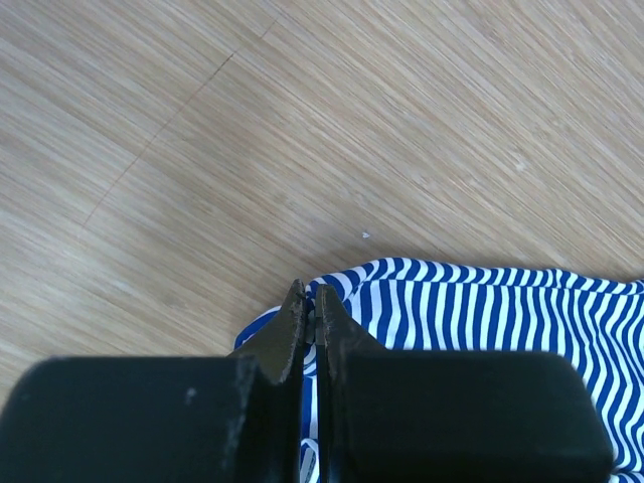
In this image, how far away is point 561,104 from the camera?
0.218 metres

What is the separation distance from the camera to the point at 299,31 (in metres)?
0.184

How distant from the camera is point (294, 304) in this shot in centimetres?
11.9

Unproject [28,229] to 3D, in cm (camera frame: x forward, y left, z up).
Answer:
(16.8, 12.6, 0.6)

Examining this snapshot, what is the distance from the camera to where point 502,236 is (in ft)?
0.717

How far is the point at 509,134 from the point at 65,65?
0.216m

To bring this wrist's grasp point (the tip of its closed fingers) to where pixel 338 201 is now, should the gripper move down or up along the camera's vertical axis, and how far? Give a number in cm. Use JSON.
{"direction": "up", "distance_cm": 3.9}

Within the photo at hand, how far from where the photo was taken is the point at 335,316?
10.6cm

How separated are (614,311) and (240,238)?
22.7cm

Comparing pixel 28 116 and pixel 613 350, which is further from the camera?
pixel 613 350

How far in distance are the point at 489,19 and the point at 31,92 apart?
0.219 m

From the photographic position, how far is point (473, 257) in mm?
216

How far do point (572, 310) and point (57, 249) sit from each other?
273mm

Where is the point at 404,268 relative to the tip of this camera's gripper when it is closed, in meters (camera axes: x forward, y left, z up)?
(0.052, -0.045, 0.006)

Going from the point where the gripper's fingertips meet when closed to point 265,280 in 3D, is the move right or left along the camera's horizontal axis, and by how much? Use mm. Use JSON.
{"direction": "left", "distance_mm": 25}

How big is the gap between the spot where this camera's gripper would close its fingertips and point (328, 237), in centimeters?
5.2

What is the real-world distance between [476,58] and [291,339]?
187 millimetres

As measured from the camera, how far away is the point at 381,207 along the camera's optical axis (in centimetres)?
20.1

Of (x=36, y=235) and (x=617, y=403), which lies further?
(x=617, y=403)

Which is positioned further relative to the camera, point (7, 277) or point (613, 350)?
point (613, 350)

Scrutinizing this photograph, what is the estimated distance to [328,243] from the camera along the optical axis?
0.197m

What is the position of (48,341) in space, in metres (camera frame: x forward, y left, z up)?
(0.174, 0.122, -0.044)

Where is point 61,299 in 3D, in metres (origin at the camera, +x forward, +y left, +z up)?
(0.173, 0.116, -0.025)

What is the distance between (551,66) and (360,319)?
17.3 cm

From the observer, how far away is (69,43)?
16.4 cm
